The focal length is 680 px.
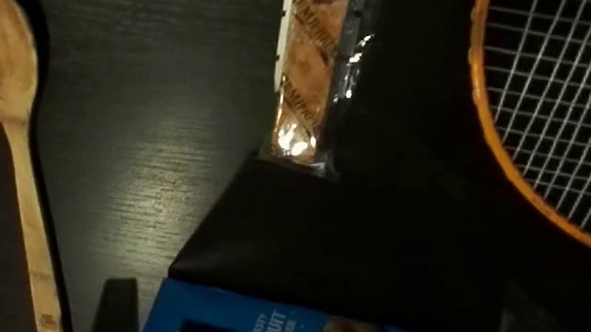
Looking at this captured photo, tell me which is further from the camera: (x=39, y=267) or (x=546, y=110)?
(x=39, y=267)

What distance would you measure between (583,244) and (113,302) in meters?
0.328

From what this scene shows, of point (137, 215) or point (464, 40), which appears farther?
point (137, 215)

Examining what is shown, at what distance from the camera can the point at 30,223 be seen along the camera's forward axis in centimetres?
44.1

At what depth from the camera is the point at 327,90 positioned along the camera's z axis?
0.348m

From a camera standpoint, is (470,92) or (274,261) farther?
(274,261)

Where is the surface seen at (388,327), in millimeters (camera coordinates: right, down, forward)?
(58, 104, 442)

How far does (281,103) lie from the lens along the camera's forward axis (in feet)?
1.180

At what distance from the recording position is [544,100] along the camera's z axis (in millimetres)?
354

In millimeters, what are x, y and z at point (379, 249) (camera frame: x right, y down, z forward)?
(50, 51, 421)

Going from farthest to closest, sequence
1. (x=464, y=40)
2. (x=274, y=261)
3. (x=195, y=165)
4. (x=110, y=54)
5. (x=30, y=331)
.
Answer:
1. (x=30, y=331)
2. (x=274, y=261)
3. (x=195, y=165)
4. (x=110, y=54)
5. (x=464, y=40)

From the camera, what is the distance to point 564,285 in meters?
0.418

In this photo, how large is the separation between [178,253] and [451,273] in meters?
0.172

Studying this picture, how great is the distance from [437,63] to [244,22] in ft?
0.323

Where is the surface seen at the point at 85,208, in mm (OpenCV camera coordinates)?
(-139, 28, 437)

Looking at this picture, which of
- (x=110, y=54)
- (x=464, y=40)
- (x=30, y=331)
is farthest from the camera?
(x=30, y=331)

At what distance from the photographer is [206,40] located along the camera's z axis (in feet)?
1.193

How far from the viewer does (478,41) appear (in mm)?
339

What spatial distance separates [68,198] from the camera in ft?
1.427

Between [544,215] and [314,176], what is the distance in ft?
0.403

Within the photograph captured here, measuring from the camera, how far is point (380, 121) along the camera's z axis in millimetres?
376

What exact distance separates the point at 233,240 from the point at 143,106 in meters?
0.105
